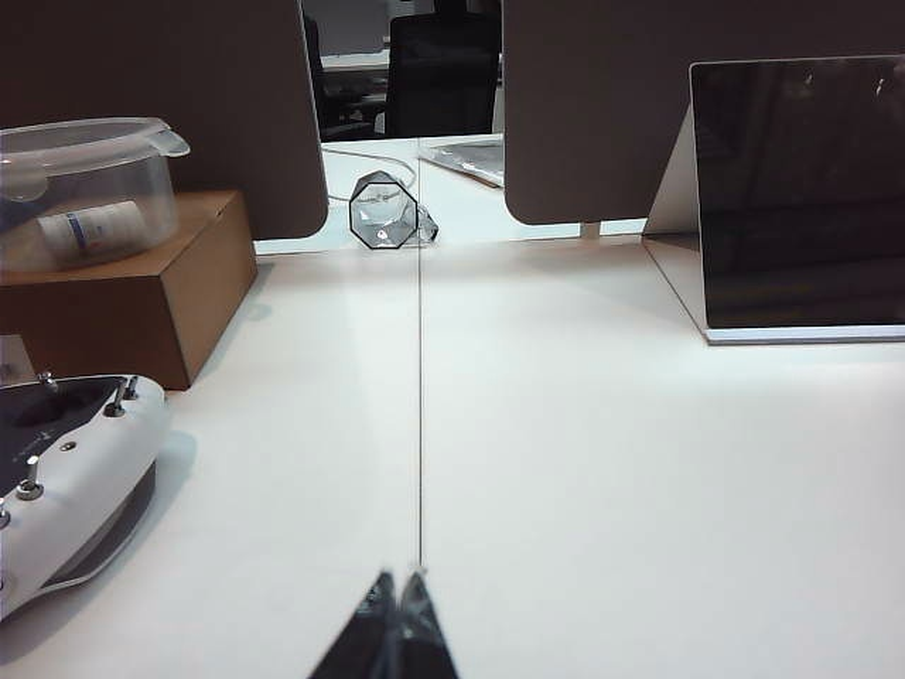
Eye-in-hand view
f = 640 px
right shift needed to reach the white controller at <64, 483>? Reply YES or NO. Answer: NO.
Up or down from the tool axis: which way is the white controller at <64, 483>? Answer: Down.
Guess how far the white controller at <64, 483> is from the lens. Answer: 29.9cm.
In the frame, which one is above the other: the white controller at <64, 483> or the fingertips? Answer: The white controller at <64, 483>.
